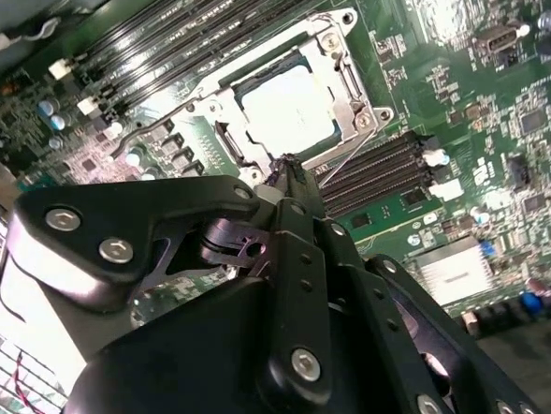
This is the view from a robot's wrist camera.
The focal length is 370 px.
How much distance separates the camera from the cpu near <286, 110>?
The cpu near <286, 110> sits about 20.1 cm away.
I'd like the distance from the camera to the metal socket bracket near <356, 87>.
It's about 19.8 cm away.
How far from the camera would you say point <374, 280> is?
Maybe 10.2 cm.
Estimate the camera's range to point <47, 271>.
About 6.9 cm from the camera.
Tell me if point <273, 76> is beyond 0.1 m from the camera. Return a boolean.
true
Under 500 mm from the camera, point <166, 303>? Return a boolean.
true
